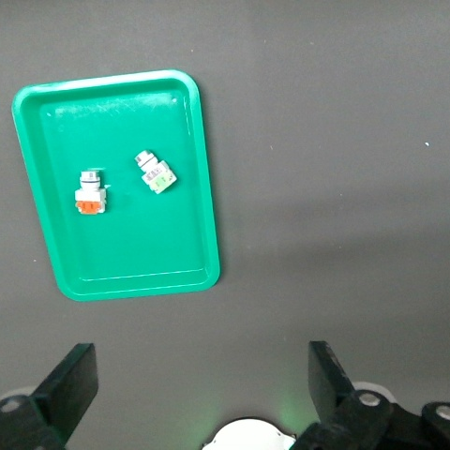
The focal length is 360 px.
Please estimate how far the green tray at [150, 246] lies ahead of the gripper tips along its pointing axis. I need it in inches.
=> Looks like 16.8 inches.
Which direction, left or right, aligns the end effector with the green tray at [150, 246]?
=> Left!
